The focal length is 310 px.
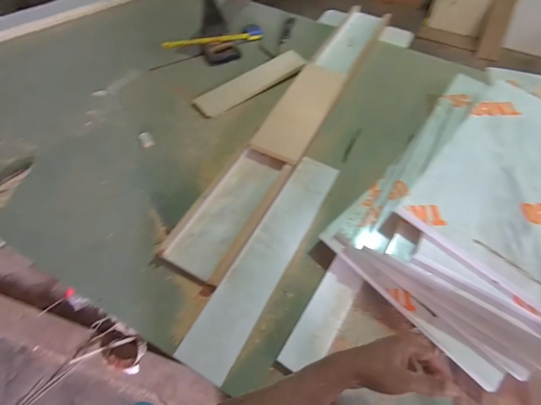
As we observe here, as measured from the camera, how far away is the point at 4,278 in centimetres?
149.3

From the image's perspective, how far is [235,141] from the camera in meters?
0.88

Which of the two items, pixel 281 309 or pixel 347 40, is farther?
pixel 347 40

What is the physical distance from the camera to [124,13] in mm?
1342

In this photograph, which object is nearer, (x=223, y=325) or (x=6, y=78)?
(x=223, y=325)

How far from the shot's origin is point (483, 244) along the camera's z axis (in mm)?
533

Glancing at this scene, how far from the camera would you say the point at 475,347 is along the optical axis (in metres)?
0.55

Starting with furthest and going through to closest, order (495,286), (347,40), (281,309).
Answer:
(347,40) > (281,309) > (495,286)

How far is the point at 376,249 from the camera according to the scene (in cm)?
60.2

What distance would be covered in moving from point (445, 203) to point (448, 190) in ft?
0.13

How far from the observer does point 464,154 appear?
65.5 centimetres

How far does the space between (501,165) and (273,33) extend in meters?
0.94

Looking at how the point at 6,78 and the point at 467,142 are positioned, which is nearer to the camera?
the point at 467,142

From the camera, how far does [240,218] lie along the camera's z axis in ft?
2.39

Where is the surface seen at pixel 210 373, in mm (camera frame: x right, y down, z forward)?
(-106, 302, 541)

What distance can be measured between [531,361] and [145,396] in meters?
1.31

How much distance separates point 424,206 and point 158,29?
1.44 metres

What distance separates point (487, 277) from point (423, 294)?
0.348ft

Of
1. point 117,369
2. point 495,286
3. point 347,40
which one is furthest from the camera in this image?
point 117,369

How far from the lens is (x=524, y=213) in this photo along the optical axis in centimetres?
57.3

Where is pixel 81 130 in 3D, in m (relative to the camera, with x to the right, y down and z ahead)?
(-0.543, -0.208, 0.877)

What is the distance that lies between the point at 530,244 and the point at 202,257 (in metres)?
0.62

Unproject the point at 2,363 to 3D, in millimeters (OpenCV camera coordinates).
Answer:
(-1185, 713, 1349)
